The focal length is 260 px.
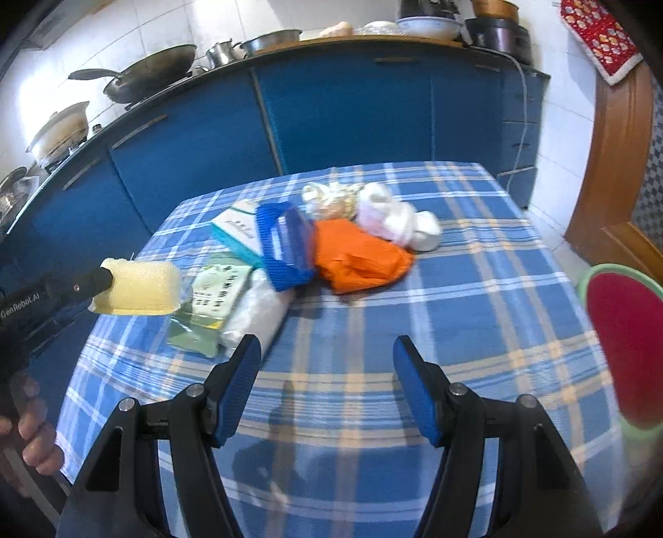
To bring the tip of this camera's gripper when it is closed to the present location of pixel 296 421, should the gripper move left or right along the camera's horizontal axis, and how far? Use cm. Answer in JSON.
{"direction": "left", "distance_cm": 2.1}

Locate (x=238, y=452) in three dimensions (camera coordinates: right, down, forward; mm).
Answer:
(-58, 115, 126)

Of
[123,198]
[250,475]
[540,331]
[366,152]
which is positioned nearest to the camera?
[250,475]

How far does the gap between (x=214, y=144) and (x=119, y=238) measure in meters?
0.36

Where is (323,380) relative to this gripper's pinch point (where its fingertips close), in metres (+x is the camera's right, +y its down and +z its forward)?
(-0.005, 0.034, 0.028)

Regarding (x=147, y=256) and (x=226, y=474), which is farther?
(x=147, y=256)

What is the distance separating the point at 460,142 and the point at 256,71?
66.6 centimetres

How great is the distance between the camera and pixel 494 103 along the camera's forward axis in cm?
61.7

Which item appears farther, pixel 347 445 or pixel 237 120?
pixel 237 120

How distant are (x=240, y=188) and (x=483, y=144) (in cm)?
85.9

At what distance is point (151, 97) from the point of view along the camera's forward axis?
34.2 cm

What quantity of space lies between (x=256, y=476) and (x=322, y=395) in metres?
0.07

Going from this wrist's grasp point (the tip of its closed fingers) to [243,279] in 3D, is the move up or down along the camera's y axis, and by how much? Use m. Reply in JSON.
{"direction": "up", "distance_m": 0.032}

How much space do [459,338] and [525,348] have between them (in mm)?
54

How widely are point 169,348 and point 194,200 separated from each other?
0.34m

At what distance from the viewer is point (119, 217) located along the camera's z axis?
47.1 centimetres

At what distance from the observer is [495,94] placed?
59.3cm

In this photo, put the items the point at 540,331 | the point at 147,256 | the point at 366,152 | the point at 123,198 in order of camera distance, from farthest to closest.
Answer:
1. the point at 366,152
2. the point at 123,198
3. the point at 147,256
4. the point at 540,331

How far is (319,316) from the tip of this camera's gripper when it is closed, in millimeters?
67

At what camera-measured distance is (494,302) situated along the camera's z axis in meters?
0.17

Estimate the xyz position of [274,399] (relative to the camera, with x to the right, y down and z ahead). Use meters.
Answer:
(-0.036, 0.084, 0.152)

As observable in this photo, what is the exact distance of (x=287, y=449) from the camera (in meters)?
0.13

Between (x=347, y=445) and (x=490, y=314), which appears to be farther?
(x=490, y=314)

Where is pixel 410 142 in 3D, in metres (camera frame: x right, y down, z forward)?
(0.237, -0.384, 0.645)

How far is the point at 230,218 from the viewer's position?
0.696 ft

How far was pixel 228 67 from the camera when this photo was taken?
1.208 ft

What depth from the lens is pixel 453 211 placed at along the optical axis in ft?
0.85
